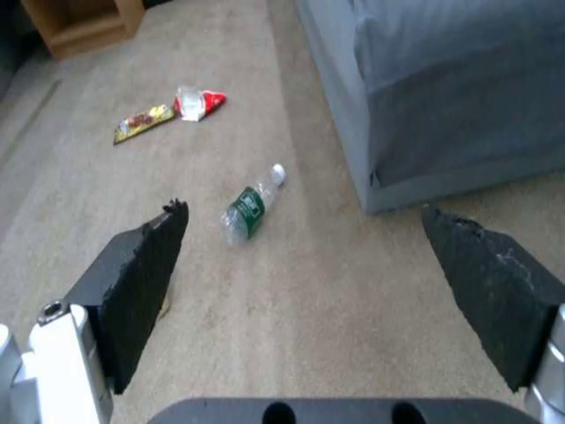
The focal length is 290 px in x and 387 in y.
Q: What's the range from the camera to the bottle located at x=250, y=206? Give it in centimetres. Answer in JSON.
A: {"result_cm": 57.6}
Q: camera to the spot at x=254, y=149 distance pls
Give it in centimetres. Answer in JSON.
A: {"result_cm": 76.5}
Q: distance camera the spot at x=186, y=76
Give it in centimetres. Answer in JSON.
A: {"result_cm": 107.1}
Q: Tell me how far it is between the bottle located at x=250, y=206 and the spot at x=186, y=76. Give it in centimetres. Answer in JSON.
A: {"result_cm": 68.7}
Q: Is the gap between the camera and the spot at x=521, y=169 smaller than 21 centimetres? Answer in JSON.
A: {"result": false}
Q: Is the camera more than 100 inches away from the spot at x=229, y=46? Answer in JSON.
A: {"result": false}
